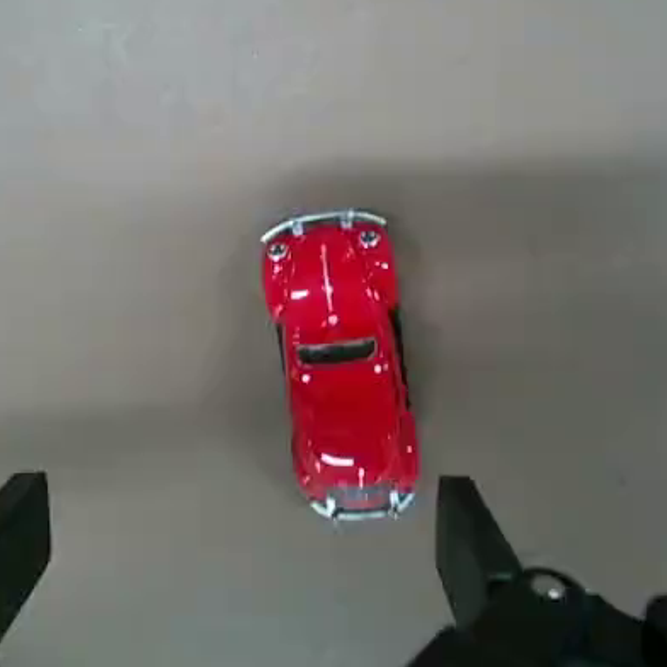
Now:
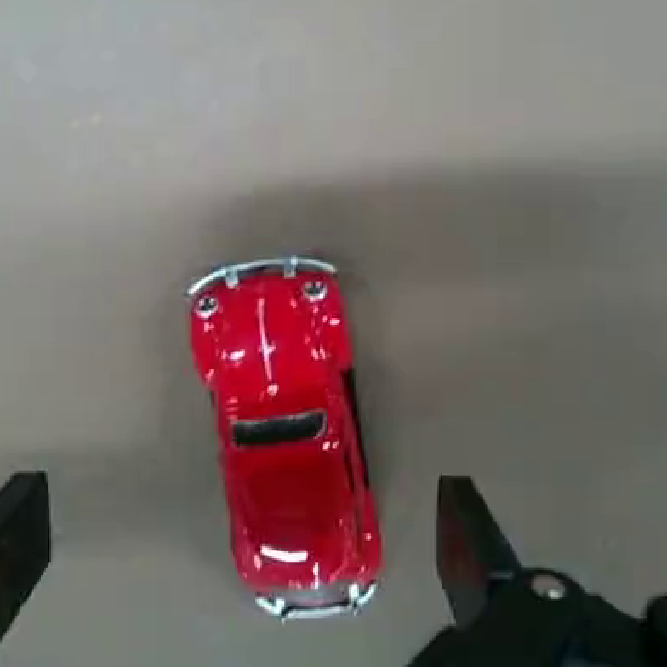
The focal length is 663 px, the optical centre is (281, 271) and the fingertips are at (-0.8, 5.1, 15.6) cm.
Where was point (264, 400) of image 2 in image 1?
[325, 328]
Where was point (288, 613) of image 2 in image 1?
[338, 515]
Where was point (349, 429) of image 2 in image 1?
[396, 360]
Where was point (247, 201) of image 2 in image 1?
[308, 177]
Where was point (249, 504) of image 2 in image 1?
[310, 415]
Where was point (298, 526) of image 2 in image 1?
[350, 436]
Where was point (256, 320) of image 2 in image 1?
[319, 263]
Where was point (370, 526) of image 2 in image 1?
[410, 442]
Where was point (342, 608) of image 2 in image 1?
[384, 513]
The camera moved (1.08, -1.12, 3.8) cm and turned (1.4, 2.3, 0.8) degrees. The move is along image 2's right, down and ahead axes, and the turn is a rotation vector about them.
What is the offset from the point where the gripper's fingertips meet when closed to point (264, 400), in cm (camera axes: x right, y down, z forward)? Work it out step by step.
Match in image 1: (325, 328)
Lens distortion: small
Without the rotation = (325, 328) rotated by (-1.4, -2.3, -0.8) degrees = (299, 344)
Parallax in y = 344 - 400 = -56 px
Pixels from centre = 344 - 271 = 73 px
Depth = (focal length * move down - pixels from centre * move ahead) / parallax = (663 * (-1.12) - 73 * 3.8) / (-56) = (-742.56 - 277.4) / (-56) = -1019.96 / (-56) = 18.2 cm
Right of the camera = (x - centre x) * depth / focal length = (264 - 281) * 18.2 / 663 = -0.5 cm
Down from the camera = (y - centre y) * depth / focal length = (400 - 271) * 18.2 / 663 = 3.5 cm
Offset = (right, down, depth) - fingertips = (-0.5, 3.5, 18.2) - (-0.8, 5.1, 15.6) = (0.3, -1.6, 2.6) cm
Between the fingers? no
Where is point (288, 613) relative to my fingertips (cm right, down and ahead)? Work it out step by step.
Match in image 1: (338, 515)
Lens distortion: small
Without the rotation = (338, 515) rotated by (-1.4, -2.3, -0.8) degrees = (315, 532)
Parallax in y = 532 - 613 = -81 px
Pixels from centre = 532 - 271 = 261 px
Depth = (focal length * move down - pixels from centre * move ahead) / parallax = (663 * (-1.12) - 261 * 3.8) / (-81) = (-742.56 - 991.8) / (-81) = -1734.36 / (-81) = 21.4 cm
Right of the camera = (x - centre x) * depth / focal length = (288 - 281) * 21.4 / 663 = 0.2 cm
Down from the camera = (y - centre y) * depth / focal length = (613 - 271) * 21.4 / 663 = 11.0 cm
Offset = (right, down, depth) - fingertips = (0.2, 11.0, 21.4) - (-0.8, 5.1, 15.6) = (1.0, 5.9, 5.8) cm
Between the fingers? no
